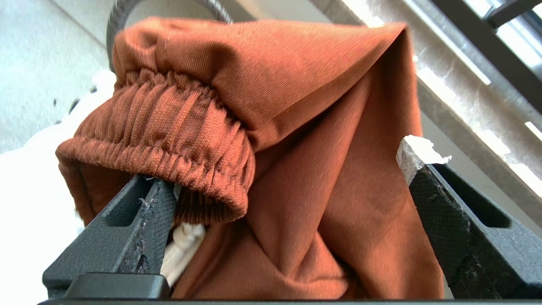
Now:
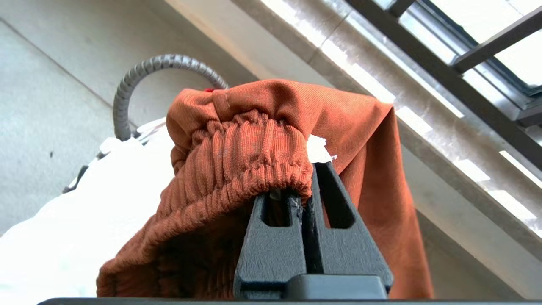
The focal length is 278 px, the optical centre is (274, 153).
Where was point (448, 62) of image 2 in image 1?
[481, 15]
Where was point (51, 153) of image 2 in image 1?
[54, 101]
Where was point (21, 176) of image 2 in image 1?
[26, 122]
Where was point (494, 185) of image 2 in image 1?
[514, 156]
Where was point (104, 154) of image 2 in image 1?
[96, 88]
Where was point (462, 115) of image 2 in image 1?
[488, 80]
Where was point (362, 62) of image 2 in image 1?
[384, 13]
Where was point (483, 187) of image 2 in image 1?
[502, 158]
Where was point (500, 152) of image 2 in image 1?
[525, 123]
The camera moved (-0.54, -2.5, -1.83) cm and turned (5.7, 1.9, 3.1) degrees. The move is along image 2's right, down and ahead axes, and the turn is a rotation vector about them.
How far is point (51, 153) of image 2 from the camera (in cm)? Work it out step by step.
In image 1: (54, 101)
Lens distortion: small
Without the rotation = (54, 101) rotated by (-5.7, -1.9, -3.1) degrees = (39, 140)
Parallax in y = 140 - 153 = -13 px
Pixels from centre = 140 - 153 = -13 px
Depth = (focal length * move down - pixels from centre * move ahead) / parallax = (278 * (-2.5) - (-13) * (-1.83)) / (-13) = (-695 - 23.79) / (-13) = -718.79 / (-13) = 55.3 cm
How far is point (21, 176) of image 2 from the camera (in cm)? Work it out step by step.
In image 1: (26, 122)
Lens distortion: small
Without the rotation = (26, 122) rotated by (-5.7, -1.9, -3.1) degrees = (9, 163)
Parallax in y = 163 - 176 = -13 px
Pixels from centre = 163 - 153 = 10 px
Depth = (focal length * move down - pixels from centre * move ahead) / parallax = (278 * (-2.5) - 10 * (-1.83)) / (-13) = (-695 - (-18.3)) / (-13) = -676.7 / (-13) = 52.1 cm
